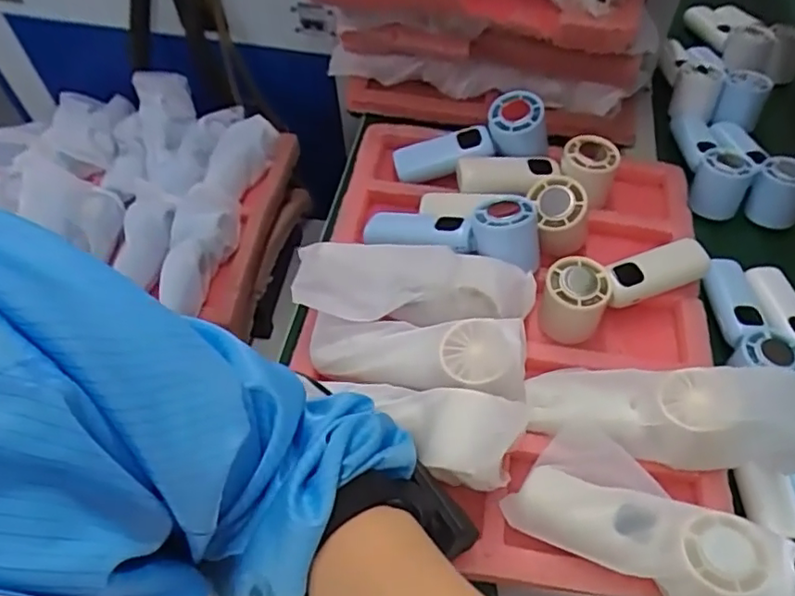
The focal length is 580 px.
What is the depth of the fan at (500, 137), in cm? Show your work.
Edge pixels: (392, 154), (545, 119)
True span ≈ 15.8 cm
Span in pixels = √((545 − 392)² + (154 − 119)²) = 157 px
Depth = focal length × true span / span in pixels = 580 × 15.8 / 157 = 58.4 cm
